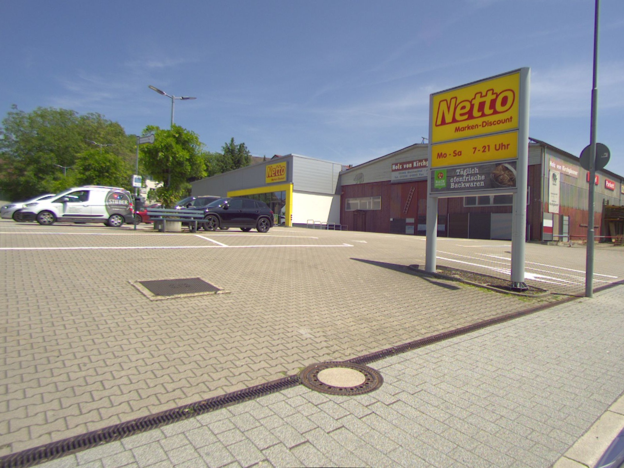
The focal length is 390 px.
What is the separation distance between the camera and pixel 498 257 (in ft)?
44.7

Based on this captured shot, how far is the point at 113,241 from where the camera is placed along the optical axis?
1005 cm

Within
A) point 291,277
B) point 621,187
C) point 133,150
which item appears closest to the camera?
point 291,277

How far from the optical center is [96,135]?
192ft

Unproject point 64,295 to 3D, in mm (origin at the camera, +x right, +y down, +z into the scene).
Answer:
(-3361, 798, 5469)

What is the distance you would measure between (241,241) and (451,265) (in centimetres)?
633

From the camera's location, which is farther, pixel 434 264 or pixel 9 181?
pixel 9 181

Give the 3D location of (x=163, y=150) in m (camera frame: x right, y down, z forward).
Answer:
(-5.39, -2.95, 14.41)

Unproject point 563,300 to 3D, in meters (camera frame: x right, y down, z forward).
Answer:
(5.01, 1.28, 7.48)

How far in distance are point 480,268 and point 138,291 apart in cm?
887

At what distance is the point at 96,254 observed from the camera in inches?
332

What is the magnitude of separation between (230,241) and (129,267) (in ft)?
15.1

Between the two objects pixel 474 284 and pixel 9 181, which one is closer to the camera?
pixel 474 284

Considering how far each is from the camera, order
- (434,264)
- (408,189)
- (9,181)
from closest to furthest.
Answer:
1. (434,264)
2. (408,189)
3. (9,181)

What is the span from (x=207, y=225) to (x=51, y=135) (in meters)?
52.5

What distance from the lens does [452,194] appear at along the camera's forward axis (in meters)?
9.63

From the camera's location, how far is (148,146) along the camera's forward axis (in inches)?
571

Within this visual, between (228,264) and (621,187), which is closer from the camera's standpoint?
(228,264)

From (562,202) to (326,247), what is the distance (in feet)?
78.0

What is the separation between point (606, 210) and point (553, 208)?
1271 cm

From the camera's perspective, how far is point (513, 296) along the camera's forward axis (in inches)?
296

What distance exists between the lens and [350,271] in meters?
8.81

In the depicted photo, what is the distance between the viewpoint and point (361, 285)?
7597 mm
